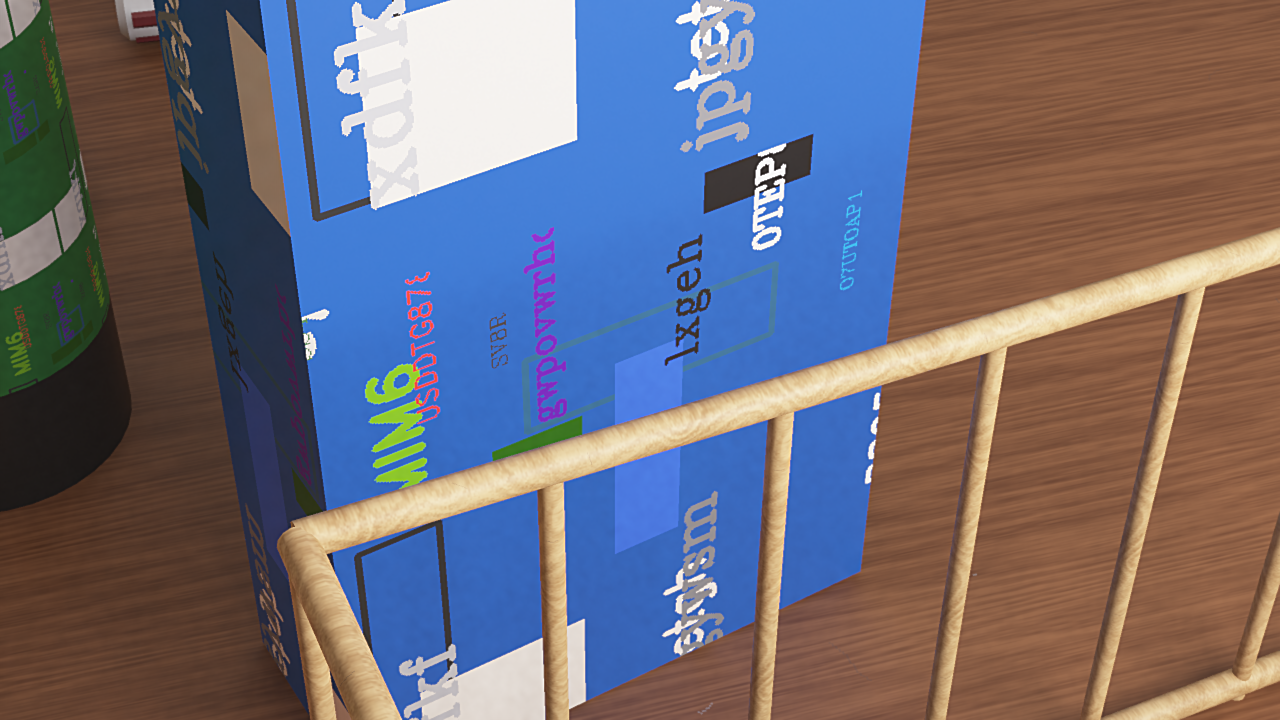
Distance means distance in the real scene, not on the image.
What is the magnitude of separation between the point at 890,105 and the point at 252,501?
6.81 inches

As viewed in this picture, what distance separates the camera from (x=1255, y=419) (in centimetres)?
58.6

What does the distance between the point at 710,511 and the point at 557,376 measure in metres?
0.07

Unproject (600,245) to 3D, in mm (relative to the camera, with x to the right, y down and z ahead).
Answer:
(-8, -23, 413)

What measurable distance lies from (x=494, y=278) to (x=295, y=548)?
0.292ft

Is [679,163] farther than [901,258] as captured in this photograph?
No

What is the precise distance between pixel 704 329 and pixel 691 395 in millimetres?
18

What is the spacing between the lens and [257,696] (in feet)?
1.66

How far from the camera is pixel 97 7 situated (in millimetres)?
755

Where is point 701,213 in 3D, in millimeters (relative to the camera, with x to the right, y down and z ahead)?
(13, -31, 424)

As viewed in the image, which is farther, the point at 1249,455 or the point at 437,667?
the point at 1249,455

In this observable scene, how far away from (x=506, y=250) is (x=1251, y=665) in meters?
0.22

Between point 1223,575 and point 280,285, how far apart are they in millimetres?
281

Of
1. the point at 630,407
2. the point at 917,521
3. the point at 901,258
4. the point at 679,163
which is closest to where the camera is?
the point at 679,163

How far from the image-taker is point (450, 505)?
34.3 centimetres

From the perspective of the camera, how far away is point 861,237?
1.501ft

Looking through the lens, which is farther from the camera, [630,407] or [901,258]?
[901,258]

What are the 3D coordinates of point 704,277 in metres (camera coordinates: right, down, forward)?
(0.014, -0.018, 0.436)

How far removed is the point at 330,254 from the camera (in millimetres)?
376

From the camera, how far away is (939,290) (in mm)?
630

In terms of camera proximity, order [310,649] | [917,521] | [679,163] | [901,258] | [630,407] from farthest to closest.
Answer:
[901,258]
[917,521]
[630,407]
[679,163]
[310,649]

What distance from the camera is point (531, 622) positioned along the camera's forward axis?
0.47m

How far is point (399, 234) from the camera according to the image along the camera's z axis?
1.255 ft
